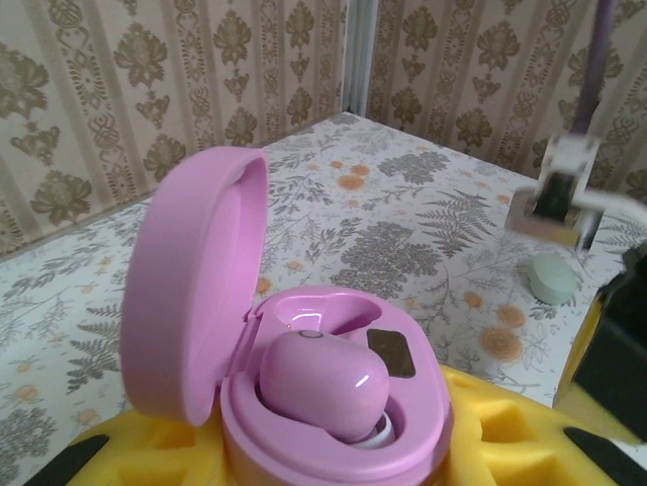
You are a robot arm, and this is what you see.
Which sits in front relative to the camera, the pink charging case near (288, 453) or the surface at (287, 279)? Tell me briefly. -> the pink charging case near (288, 453)
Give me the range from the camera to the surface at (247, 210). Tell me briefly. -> 0.091m, roughly.
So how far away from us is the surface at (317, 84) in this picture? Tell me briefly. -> Roughly 0.746m from the viewpoint.
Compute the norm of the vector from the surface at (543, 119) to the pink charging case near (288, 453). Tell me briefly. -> My estimate is 0.707m.
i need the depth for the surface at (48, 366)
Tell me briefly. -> Looks like 0.327m.
